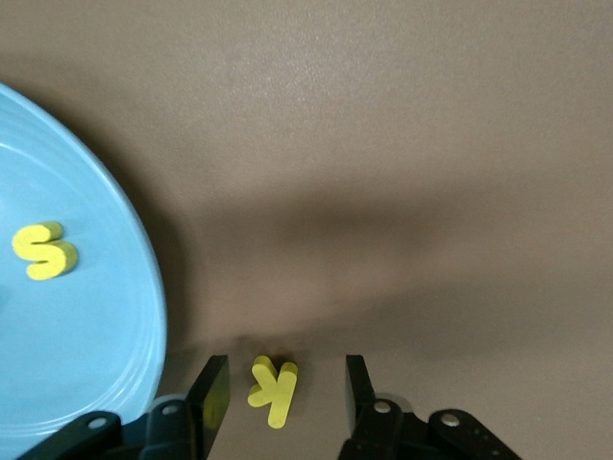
* **depth of pixel (575, 339):** 17.4cm
* **pixel (245, 96) z distance from camera:** 15.3cm
* **pixel (286, 203) depth:** 16.3cm
